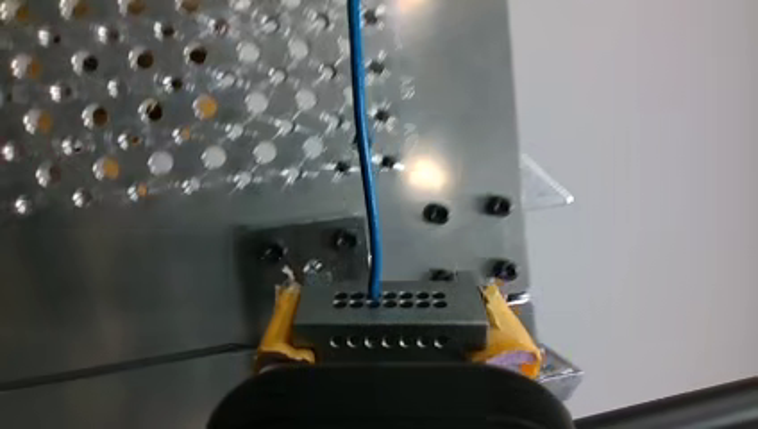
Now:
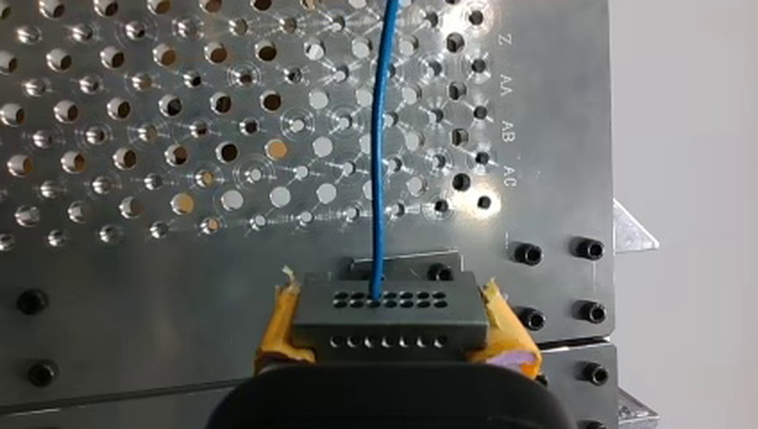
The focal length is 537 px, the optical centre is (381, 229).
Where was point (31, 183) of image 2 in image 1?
out of view
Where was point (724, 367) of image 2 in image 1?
[644, 320]
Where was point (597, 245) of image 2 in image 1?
[505, 203]
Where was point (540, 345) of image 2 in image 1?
hidden
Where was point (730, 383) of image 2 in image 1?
[650, 336]
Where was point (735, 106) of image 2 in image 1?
[641, 55]
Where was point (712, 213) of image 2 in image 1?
[623, 166]
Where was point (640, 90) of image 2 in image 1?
[545, 41]
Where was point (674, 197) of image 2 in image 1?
[585, 151]
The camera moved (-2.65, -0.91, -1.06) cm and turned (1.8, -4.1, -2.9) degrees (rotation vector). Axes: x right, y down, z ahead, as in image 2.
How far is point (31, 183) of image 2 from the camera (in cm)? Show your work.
Same point in image 1: out of view, so can't triangulate
Depth by eye ≈ 21.6 cm
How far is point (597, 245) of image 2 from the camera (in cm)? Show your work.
Same point in image 1: (505, 203)
Lens distortion: small
Corrected for the turn = (505, 203) rotated by (-1.8, 4.1, 2.9) degrees = (547, 227)
Shift in x = 547 - 597 = -50 px
Pixels from centre = 547 - 381 = 166 px
Depth = (focal length * move right - pixels from centre * move ahead) / shift = (537 * (-2.65) - 166 * (-1.06)) / (-50) = (-1423.05 - (-175.96)) / (-50) = -1247.09 / (-50) = 24.9 cm
